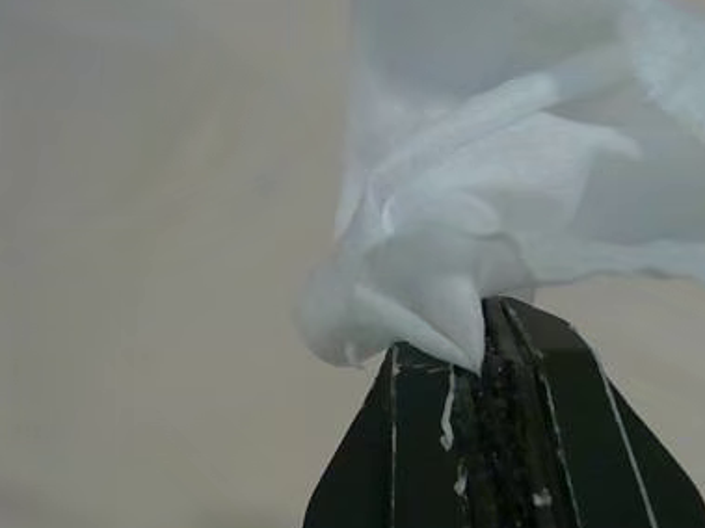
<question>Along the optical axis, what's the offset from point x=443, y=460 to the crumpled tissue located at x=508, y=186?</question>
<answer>Approximately 0.030 m.</answer>
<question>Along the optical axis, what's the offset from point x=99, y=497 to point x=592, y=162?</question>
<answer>Approximately -0.280 m.</answer>
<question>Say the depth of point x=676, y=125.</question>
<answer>Approximately 0.100 m.</answer>
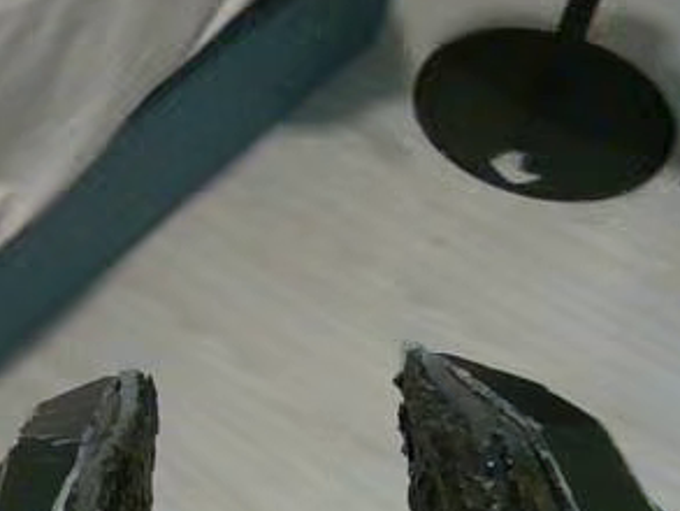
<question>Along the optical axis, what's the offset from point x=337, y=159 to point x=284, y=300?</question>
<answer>Approximately -0.168 m.</answer>
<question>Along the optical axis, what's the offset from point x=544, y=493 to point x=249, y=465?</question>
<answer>Approximately 0.787 m.</answer>
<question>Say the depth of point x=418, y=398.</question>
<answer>Approximately 0.104 m.</answer>
